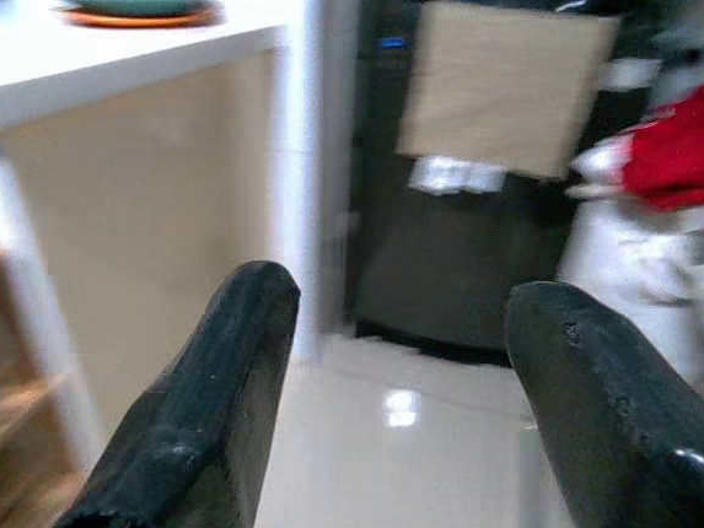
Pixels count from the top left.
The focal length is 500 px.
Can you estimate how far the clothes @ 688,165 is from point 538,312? I get 0.523 m.
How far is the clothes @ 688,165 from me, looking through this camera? Estimated at 0.494 m.
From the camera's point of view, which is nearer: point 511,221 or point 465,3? Point 465,3, I think.
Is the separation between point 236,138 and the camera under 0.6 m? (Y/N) N.
